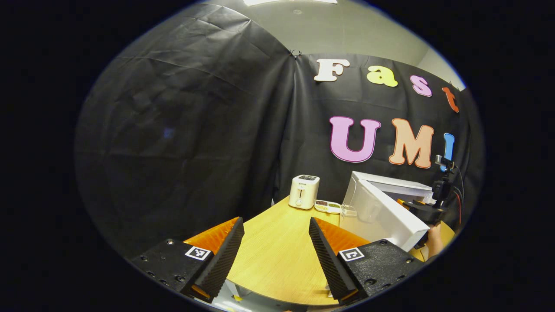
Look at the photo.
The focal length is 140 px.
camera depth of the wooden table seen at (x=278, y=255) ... 27.1 cm.
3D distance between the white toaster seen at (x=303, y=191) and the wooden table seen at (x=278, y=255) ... 35.6 cm.
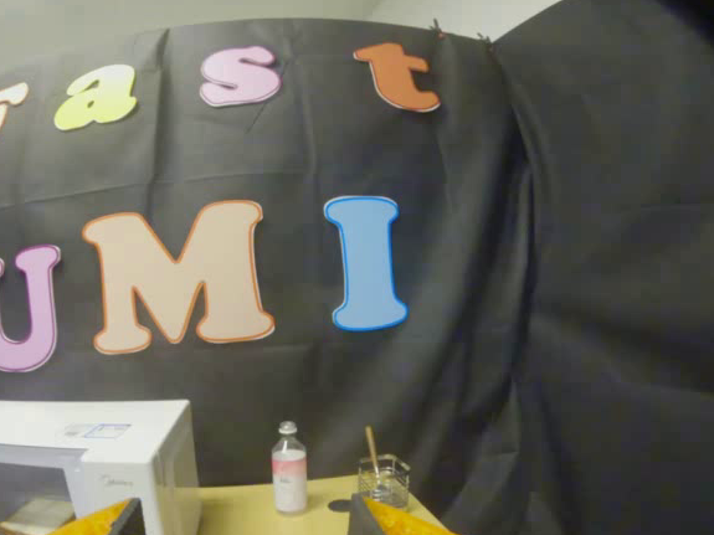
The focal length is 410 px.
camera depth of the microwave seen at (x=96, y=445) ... 31.8 cm.
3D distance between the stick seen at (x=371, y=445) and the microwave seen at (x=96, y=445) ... 48.9 cm.
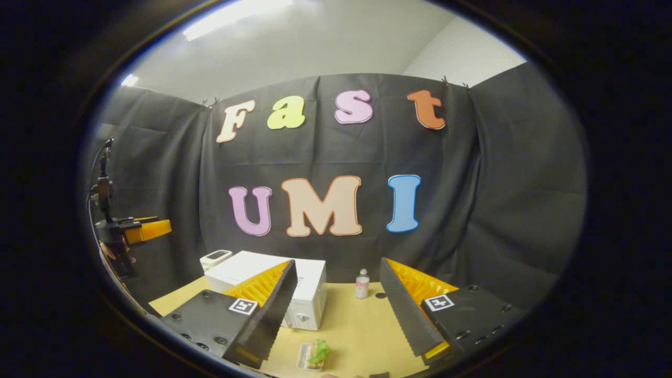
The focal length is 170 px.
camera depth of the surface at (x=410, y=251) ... 74.1 cm.
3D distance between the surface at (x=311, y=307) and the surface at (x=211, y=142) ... 114.7 cm.
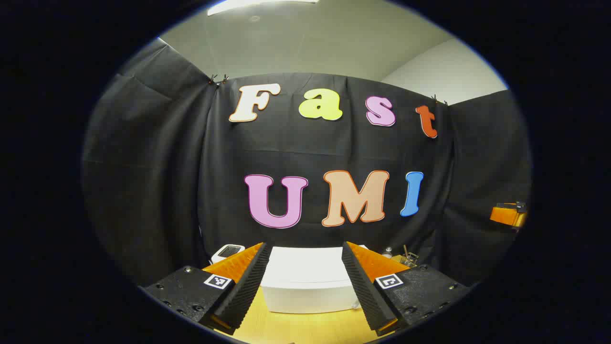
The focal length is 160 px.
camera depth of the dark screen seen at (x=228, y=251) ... 57.9 cm.
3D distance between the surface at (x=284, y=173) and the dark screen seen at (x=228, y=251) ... 51.5 cm.
